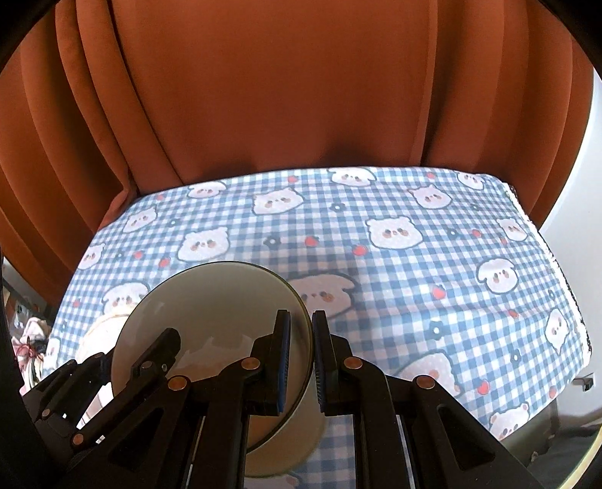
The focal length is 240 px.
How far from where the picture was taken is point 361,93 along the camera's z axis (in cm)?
38.9

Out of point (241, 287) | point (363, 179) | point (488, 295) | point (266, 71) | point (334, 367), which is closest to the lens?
point (334, 367)

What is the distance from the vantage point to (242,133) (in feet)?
1.474

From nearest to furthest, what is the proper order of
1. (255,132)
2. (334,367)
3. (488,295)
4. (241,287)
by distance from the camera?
1. (334,367)
2. (241,287)
3. (488,295)
4. (255,132)

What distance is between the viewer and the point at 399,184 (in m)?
0.485

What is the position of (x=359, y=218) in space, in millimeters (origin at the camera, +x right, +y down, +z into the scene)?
(105, -48, 413)

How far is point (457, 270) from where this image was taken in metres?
0.322

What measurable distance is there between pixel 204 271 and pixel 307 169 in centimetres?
42.6

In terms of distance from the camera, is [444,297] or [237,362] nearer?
[237,362]

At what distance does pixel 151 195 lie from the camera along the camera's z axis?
522 millimetres

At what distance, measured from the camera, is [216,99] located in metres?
0.378

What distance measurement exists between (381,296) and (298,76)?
0.409m

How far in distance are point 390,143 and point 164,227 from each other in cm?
52.7

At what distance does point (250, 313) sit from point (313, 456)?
18.6 cm

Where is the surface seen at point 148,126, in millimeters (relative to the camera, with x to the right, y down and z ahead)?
(-324, -259, 378)

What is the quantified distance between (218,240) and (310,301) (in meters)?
0.200

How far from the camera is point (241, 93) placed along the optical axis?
378 millimetres

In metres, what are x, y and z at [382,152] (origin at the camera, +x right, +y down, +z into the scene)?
(0.190, -0.217, 0.495)

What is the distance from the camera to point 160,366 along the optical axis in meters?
0.102

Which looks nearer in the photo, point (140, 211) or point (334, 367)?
point (334, 367)

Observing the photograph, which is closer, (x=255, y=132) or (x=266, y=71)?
(x=266, y=71)

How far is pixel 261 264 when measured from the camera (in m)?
0.354

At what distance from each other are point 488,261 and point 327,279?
1.000ft
